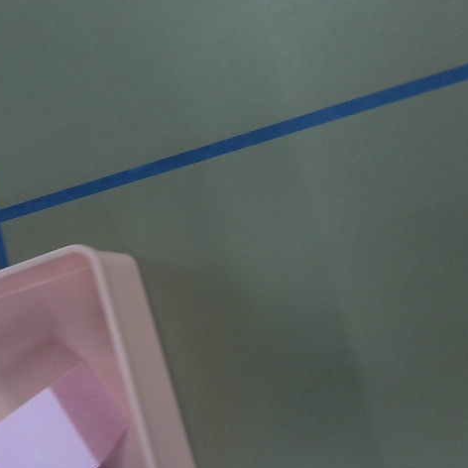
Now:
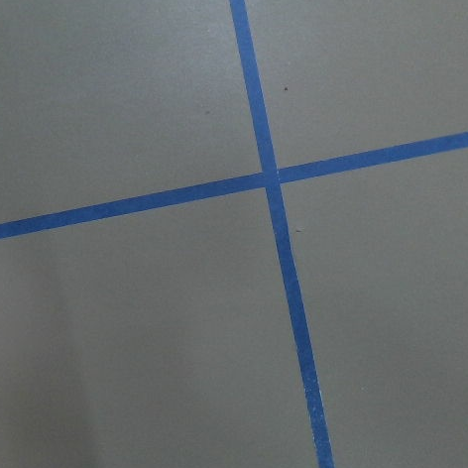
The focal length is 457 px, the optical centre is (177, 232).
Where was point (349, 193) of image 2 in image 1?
out of view
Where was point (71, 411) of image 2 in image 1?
[289, 319]
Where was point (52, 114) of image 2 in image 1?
[251, 44]
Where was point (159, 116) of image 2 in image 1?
[356, 34]
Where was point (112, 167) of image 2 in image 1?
[313, 88]
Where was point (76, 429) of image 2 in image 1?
[295, 336]
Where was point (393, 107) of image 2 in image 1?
out of view
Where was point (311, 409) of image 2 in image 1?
out of view
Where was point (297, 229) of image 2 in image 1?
out of view
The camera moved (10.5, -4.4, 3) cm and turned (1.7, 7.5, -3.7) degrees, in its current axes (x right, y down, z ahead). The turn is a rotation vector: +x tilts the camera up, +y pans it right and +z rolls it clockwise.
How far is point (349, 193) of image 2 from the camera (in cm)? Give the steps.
Match in image 1: out of view, so can't triangulate
Depth ≈ 31.0 cm
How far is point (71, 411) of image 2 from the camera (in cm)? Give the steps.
Match in image 1: (289, 319)
Lens distortion: small
Without the rotation = (289, 319) rotated by (-1.7, -7.5, 3.7) degrees = (222, 336)
Disparity in x = 222 - 71 = 151 px
Pixels from centre = 222 - 177 = 45 px
Depth = (focal length * move right - pixels from centre * move ahead) / disparity = (457 * 10.5 - 45 * 3) / 151 = (4798.5 - 135) / 151 = 4663.5 / 151 = 30.9 cm
